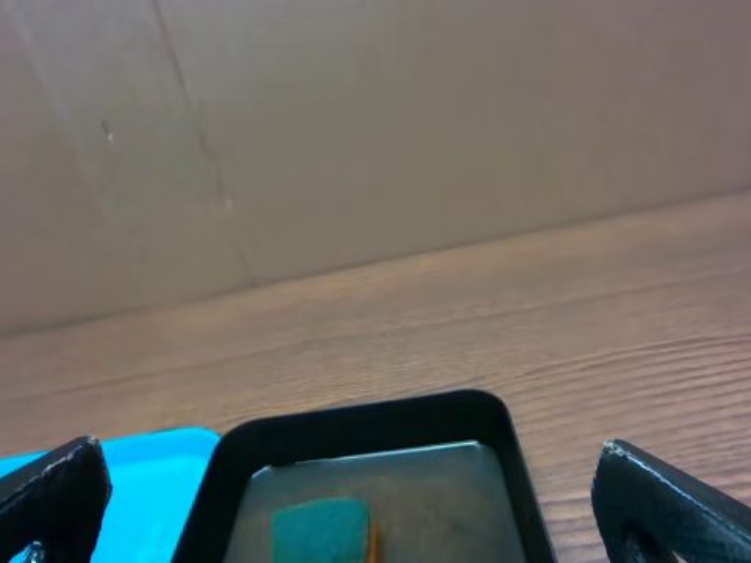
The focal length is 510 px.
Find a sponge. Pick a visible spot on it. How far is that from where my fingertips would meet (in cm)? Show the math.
Where the fingertips would meet: pixel (346, 465), depth: about 9.5 cm
Sponge: pixel (323, 529), depth: about 27.2 cm
Forward = object depth - fingertip depth = 27.2 - 9.5 = 17.7 cm
Right of the fingertips: about -1.3 cm
Down from the fingertips: about 10.0 cm
Straight-line distance = sqrt(forward^2 + right^2 + down^2) = sqrt(17.7^2 + (-1.3)^2 + 10.0^2) = 20.4 cm
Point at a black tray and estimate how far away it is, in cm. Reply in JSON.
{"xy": [454, 416], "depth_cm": 33.1}
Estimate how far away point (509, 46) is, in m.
0.523
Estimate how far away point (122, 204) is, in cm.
60.7
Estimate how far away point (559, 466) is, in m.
0.307
